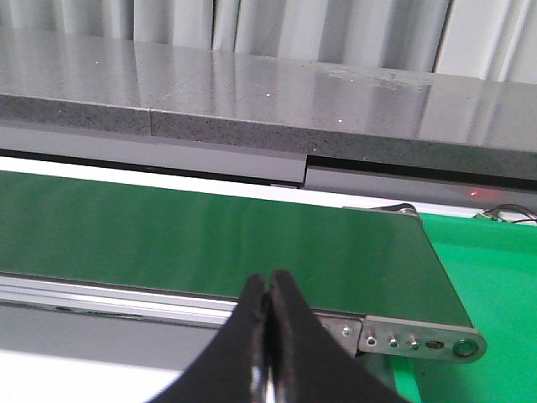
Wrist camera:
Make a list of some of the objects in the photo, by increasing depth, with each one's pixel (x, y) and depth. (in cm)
- green metal tray: [492, 266], 46.8 cm
- black cable: [493, 212], 57.2 cm

